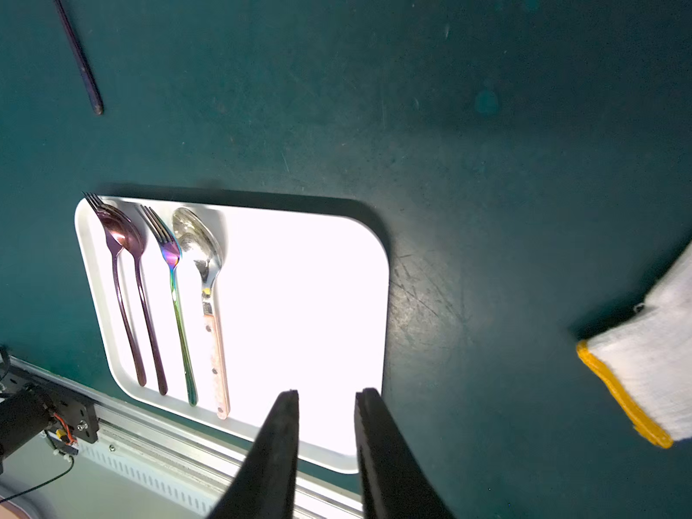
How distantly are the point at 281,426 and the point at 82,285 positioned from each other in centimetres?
36.1

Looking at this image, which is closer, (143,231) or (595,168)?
(595,168)

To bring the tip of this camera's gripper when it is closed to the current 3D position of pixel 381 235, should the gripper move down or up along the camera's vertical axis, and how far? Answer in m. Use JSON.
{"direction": "up", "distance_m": 0.064}

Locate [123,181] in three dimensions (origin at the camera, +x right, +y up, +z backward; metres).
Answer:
(-0.206, 0.067, -0.249)

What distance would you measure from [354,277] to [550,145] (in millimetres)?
138

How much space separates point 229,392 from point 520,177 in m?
0.301

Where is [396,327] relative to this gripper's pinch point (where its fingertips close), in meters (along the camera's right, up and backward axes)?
(0.041, 0.001, -0.131)

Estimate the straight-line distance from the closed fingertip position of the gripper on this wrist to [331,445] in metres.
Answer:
0.211

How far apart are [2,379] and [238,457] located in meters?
0.416

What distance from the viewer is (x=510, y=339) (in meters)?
0.210

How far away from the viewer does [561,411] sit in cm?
21.6

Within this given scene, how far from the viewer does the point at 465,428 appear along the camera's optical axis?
0.238 meters

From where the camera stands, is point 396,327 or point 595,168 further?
point 396,327

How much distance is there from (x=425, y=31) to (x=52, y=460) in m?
0.730

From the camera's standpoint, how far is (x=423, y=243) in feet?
0.669

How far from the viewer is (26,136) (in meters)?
0.261

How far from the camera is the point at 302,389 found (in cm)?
26.4

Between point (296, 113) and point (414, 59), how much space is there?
0.262ft

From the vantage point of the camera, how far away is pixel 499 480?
244 millimetres

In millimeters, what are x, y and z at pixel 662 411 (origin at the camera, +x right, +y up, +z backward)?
(186, -84, -194)

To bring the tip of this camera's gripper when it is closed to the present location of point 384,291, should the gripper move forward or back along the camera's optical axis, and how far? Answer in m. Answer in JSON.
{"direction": "forward", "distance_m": 0.116}

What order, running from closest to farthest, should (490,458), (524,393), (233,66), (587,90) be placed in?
(587,90) < (233,66) < (524,393) < (490,458)

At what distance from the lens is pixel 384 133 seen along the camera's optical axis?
18.9cm

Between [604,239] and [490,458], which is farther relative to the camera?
[490,458]

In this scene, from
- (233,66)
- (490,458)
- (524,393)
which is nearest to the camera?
(233,66)

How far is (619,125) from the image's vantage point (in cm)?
16.4

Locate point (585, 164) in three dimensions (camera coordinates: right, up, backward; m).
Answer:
(0.131, 0.049, -0.172)
